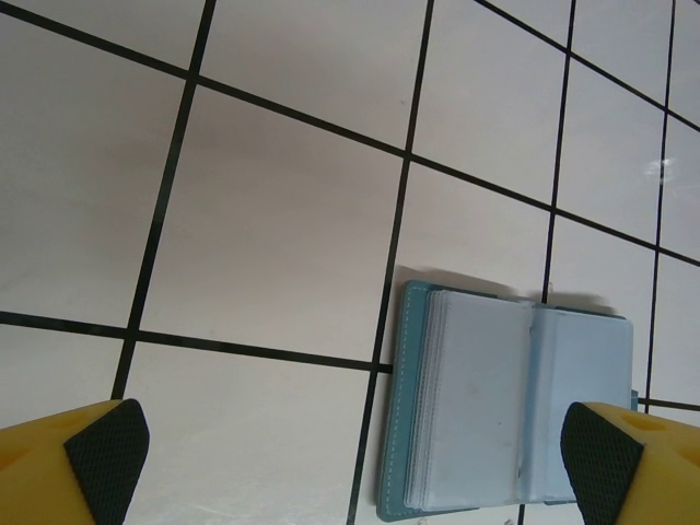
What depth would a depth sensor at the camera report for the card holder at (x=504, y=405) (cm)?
20.5
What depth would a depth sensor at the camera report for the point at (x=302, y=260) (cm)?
18.1
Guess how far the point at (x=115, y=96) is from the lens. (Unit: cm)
15.5
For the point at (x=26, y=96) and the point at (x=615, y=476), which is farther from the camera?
point at (x=26, y=96)
